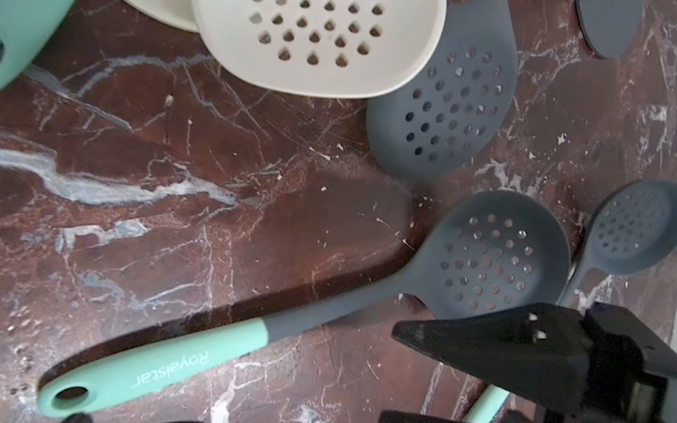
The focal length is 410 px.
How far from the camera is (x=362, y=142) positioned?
25.7cm

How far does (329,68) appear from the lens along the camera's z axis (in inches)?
6.85

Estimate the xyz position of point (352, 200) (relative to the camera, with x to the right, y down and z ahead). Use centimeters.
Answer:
(0.8, -0.6, 25.8)

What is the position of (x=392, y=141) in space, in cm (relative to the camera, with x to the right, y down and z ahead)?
(3.0, -3.9, 24.5)

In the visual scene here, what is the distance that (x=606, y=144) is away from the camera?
459 millimetres

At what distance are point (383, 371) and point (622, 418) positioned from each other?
0.508 ft

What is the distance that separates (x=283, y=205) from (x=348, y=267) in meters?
0.06

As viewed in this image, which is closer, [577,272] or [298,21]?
[298,21]

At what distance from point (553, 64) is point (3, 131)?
401mm

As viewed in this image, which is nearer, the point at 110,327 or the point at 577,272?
the point at 110,327

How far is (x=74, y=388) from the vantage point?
0.17 metres

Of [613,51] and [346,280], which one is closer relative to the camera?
[346,280]

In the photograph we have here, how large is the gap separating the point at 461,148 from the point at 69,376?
24.2cm

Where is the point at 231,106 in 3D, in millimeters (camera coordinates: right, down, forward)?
(-54, -49, 201)

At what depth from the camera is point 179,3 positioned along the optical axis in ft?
0.57

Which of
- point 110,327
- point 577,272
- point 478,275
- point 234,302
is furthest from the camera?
point 577,272

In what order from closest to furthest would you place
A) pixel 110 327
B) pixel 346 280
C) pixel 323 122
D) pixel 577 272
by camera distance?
pixel 110 327, pixel 323 122, pixel 346 280, pixel 577 272

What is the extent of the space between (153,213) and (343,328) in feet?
0.45

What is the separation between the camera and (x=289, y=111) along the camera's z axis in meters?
0.22

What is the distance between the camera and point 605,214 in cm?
44.3

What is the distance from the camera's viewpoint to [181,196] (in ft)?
0.63

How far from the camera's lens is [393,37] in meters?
0.18

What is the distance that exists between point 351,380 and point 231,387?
86 millimetres
